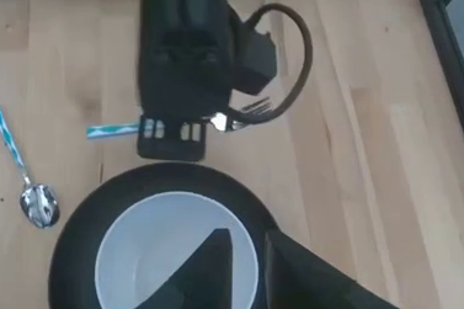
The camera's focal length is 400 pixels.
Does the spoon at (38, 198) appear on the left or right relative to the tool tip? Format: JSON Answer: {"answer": "left"}
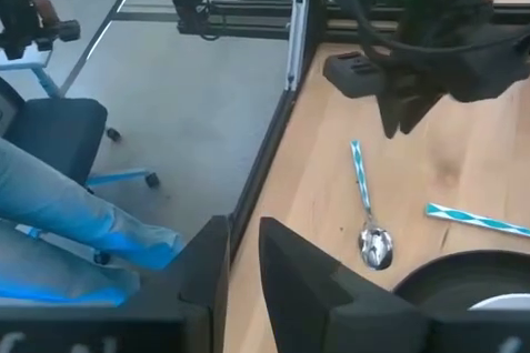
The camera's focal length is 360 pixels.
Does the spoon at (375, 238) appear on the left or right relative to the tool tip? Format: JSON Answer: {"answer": "right"}
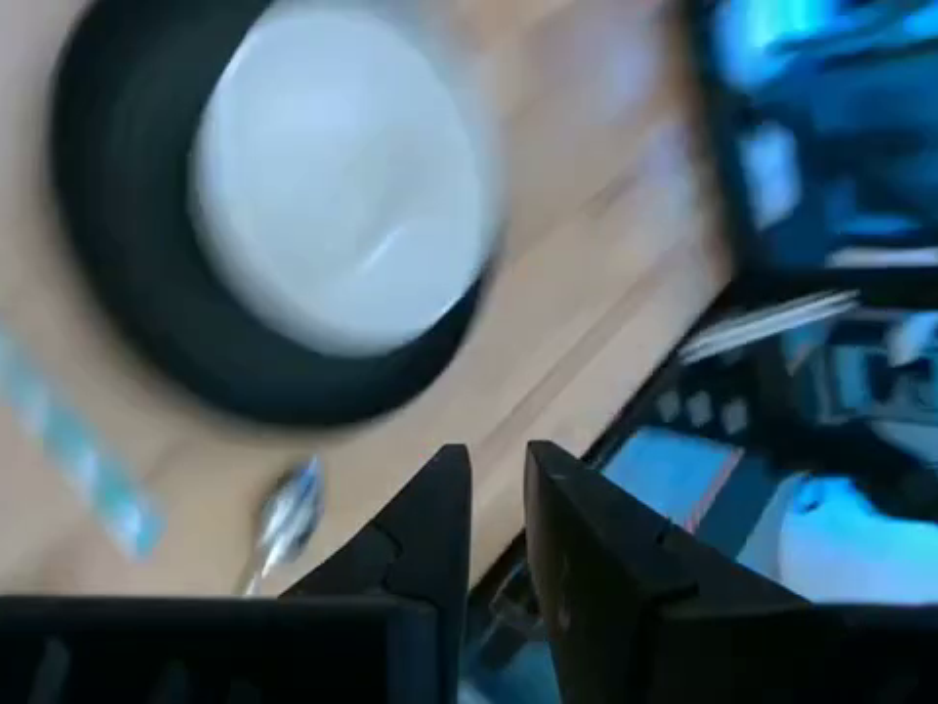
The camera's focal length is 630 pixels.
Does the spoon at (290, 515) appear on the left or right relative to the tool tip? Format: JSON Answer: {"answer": "left"}
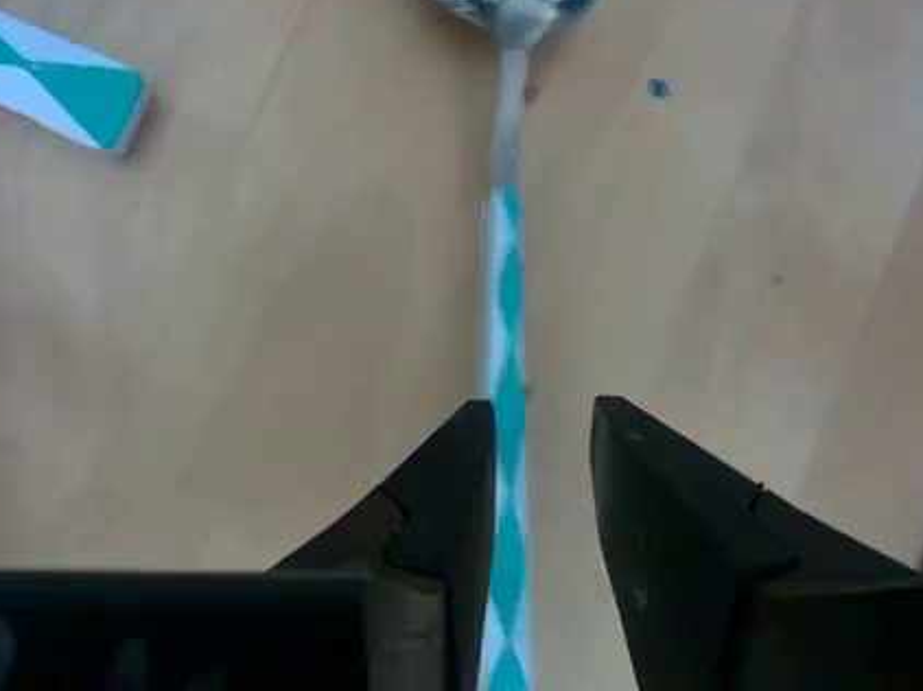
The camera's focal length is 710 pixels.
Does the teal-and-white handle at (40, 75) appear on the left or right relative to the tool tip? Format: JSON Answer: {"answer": "left"}
